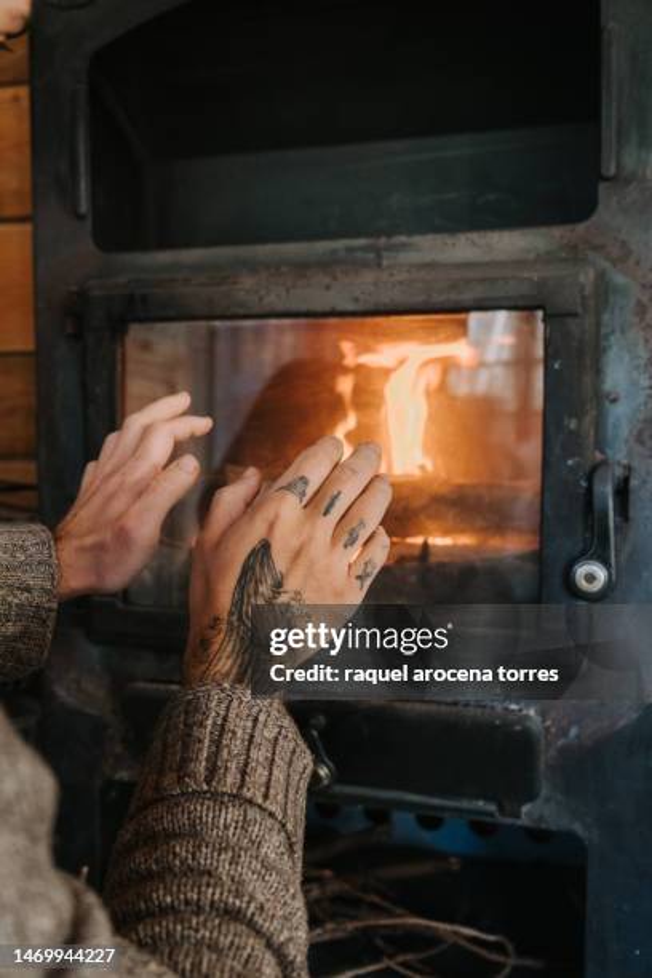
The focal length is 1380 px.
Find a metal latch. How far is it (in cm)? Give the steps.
Position in the image: (603, 540)
Opposite edges: (592, 600), (608, 462)
Span in the image = √((608 - 592)² + (600 - 462)²) = 139 px
Actual span ≈ 11.4 cm
Distance = focal length × actual span / span in the image = 1380 × 11.4 / 139 = 113.2 cm
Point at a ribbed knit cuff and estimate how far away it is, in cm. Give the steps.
Position in the image: (230, 755)
Opposite edges: (157, 734), (309, 777)
Span in the image = √((309 - 157)² + (777 - 734)²) = 158 px
Actual span ≈ 10.1 cm
Distance = focal length × actual span / span in the image = 1380 × 10.1 / 158 = 88.2 cm
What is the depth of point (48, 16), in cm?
126.0
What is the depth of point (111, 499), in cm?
113.3
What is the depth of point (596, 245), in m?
1.14
